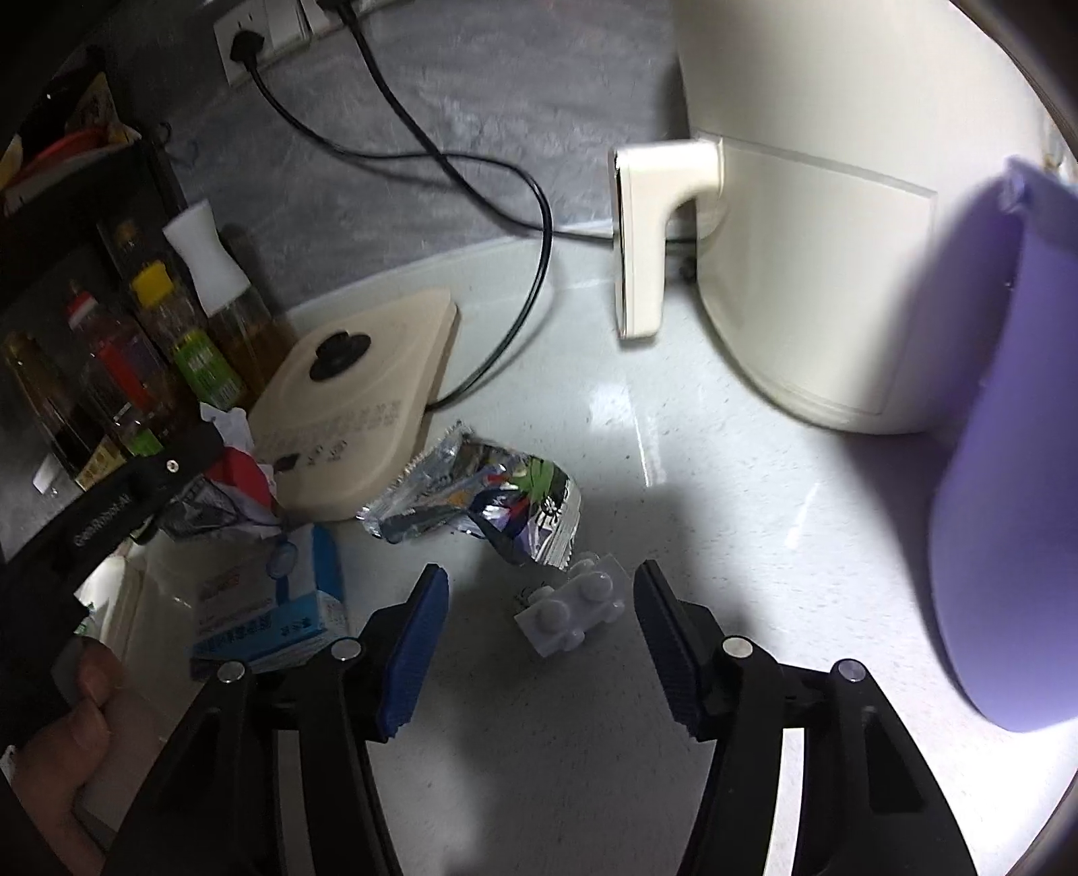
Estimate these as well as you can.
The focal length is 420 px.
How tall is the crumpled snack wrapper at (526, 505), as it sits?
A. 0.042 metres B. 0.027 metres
A
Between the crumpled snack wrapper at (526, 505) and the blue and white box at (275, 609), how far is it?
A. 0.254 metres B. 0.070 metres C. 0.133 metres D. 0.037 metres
C
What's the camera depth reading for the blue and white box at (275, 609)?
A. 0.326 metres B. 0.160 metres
B
